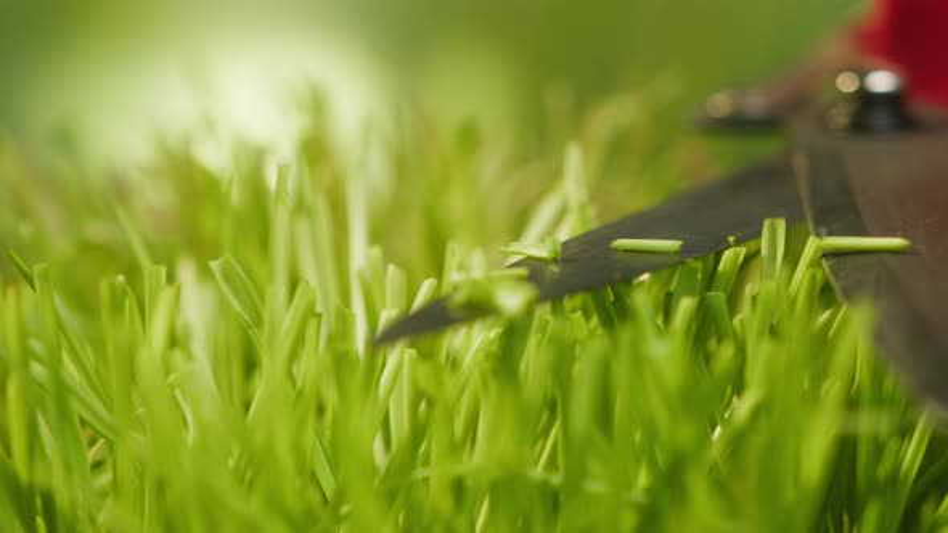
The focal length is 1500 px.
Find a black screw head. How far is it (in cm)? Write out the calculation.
Position in the image: (870, 103)
Opposite edges: (833, 106), (903, 105)
Size in the image = √((903 - 833)² + (106 - 105)²) = 70 px
Actual size ≈ 1.6 cm
Distance = focal length × actual size / size in the image = 1500 × 1.6 / 70 = 34.3 cm
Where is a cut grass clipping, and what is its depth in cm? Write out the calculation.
Position in the image: (646, 246)
Opposite edges: (609, 244), (680, 246)
Size in the image = √((680 - 609)² + (246 - 244)²) = 71 px
Actual size ≈ 1.2 cm
Distance = focal length × actual size / size in the image = 1500 × 1.2 / 71 = 25.4 cm
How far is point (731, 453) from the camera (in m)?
0.249
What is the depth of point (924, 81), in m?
0.384
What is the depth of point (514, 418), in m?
0.241
